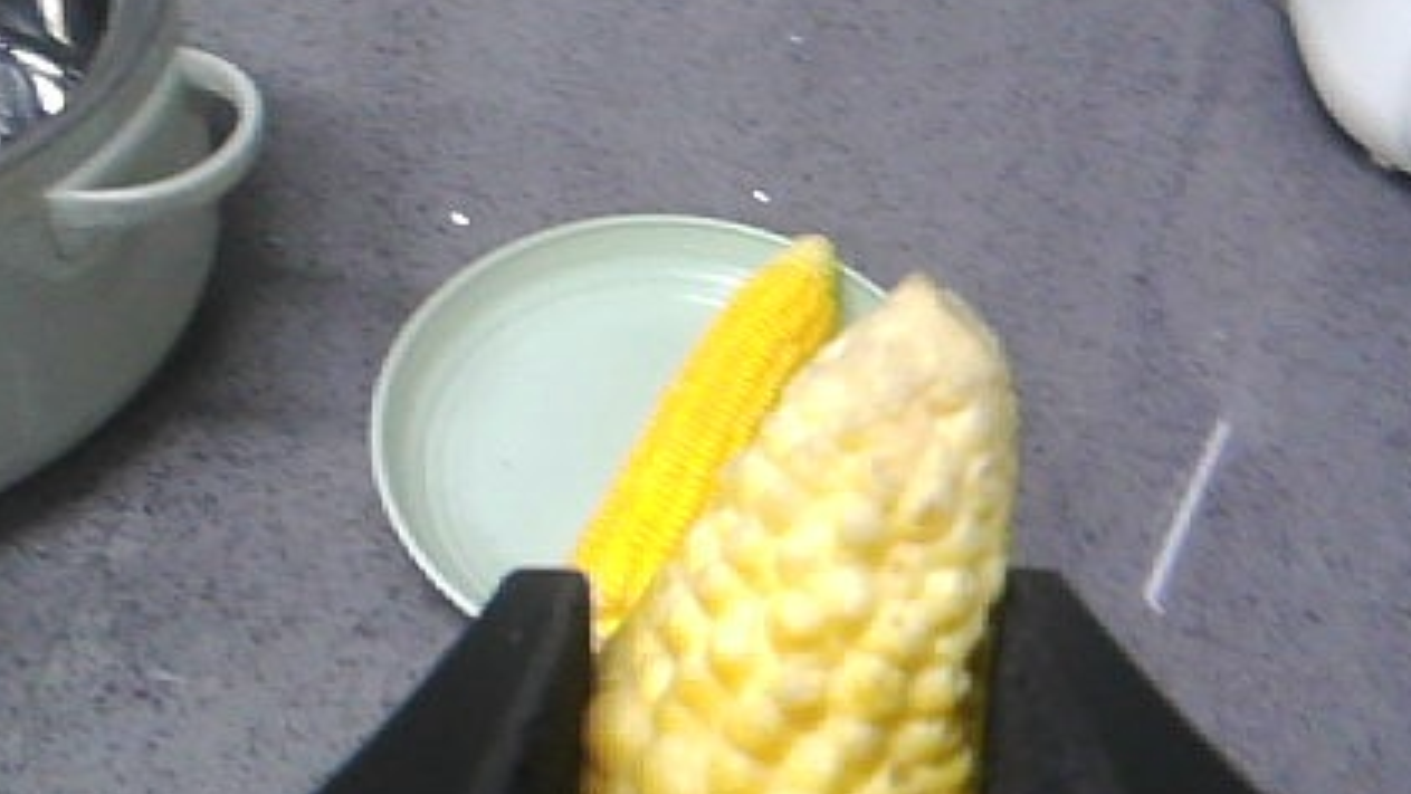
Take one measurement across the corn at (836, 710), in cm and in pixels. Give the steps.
Real span ≈ 2.4 cm
Edges: (594, 701), (972, 716)
Span in the image = √((972 − 594)² + (716 − 701)²) = 378 px
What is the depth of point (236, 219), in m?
0.618
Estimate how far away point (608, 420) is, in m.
0.563
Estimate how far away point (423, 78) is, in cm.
69.2
